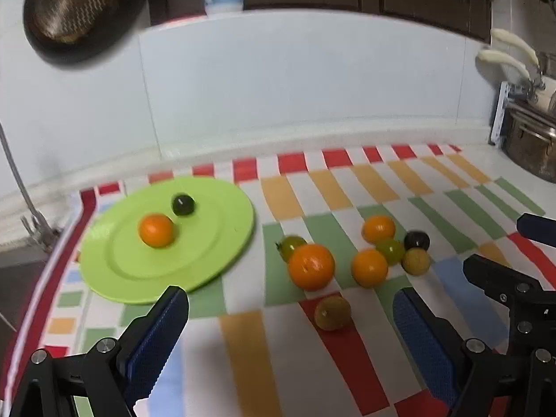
[request] If the robot picked up the brownish fruit at pixel 332,313, would it need to carry it left or right to reach the lime green plate at pixel 210,251?
[reply] left
[request] Which way along the image's horizontal axis does the dark fruit at pixel 183,204 need to go to meet the brownish fruit at pixel 332,313? Reply with left or right.
[reply] right
[request] Using the brownish fruit at pixel 332,313 as the baseline, is the dark fruit at pixel 183,204 closer to the camera or farther from it?
[reply] farther
[request] Is the brownish fruit at pixel 332,313 too wide for a 6 centimeters grip? Write 1 for yes and 0 for no.
[reply] 0
[request] To reach the orange fruit at pixel 155,229 in this image, which way should the brownish fruit at pixel 332,313 go vertically?
[reply] up
[request] To get to the dark fruit at pixel 183,204, does the brownish fruit at pixel 332,313 need to travel up or down in the frame?
[reply] up
[request] Left or right: which way does the orange fruit at pixel 155,229 travel to reach the brownish fruit at pixel 332,313 in this shot?
[reply] right
